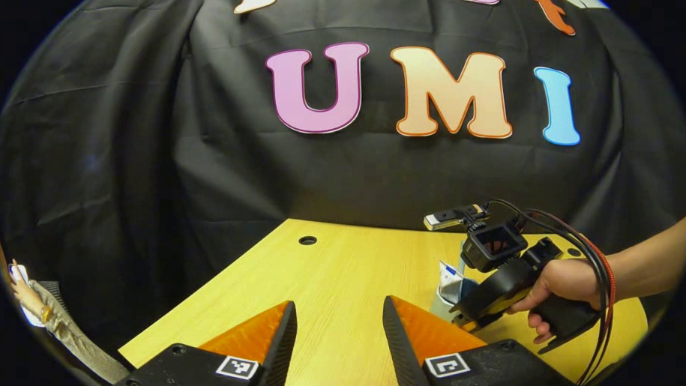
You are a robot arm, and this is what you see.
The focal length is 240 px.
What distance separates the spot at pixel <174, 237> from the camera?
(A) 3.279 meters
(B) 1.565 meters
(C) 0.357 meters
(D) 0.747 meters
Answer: D
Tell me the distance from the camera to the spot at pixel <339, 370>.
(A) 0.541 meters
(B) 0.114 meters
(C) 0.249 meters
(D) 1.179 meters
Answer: C
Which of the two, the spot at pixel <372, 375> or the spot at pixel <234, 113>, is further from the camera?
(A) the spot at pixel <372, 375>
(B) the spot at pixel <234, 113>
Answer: B
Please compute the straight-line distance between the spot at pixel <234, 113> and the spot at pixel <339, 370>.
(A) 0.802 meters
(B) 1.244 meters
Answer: A
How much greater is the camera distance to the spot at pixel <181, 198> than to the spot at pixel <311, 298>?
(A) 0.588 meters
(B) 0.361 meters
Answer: B
